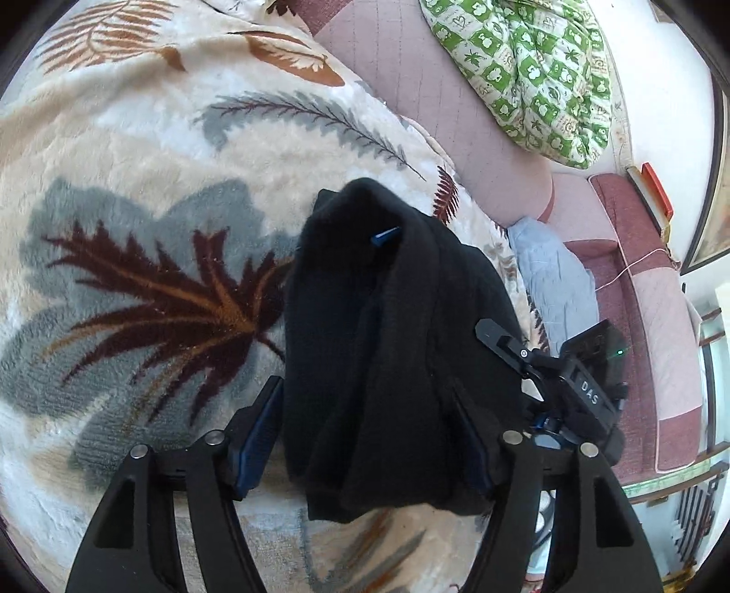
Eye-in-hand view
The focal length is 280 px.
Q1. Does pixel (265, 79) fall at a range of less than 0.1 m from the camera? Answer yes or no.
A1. no

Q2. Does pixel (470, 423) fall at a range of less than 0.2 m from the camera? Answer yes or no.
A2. yes

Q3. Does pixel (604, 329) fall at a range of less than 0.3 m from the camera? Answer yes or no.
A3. yes

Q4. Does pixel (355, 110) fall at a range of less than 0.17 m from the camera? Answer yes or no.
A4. no

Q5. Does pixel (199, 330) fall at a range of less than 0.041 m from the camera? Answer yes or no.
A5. no

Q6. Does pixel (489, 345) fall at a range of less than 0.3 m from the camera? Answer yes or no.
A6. yes

